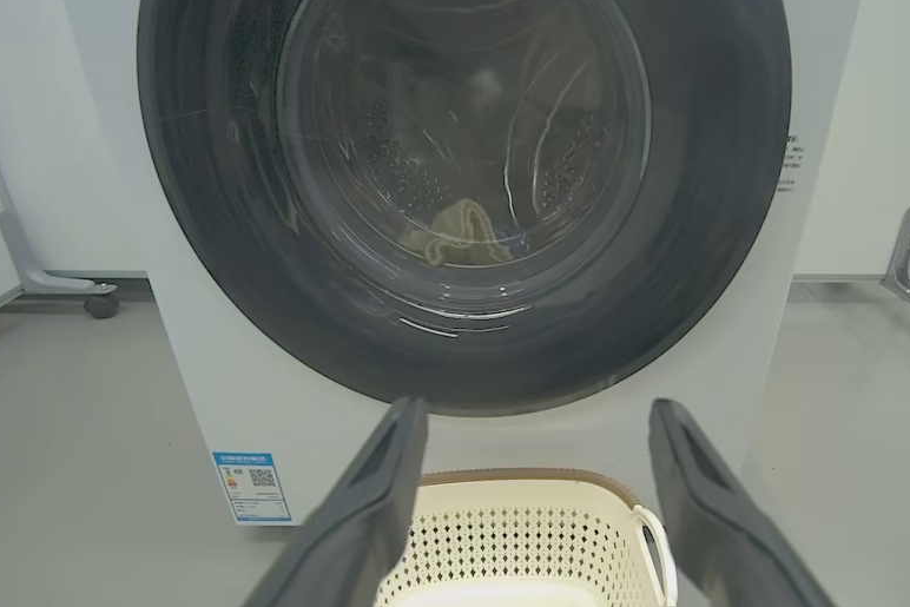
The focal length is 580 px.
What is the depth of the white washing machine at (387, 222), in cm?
50.0
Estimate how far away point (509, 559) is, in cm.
63.8
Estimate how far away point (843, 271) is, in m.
1.266
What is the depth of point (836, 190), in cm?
117.2
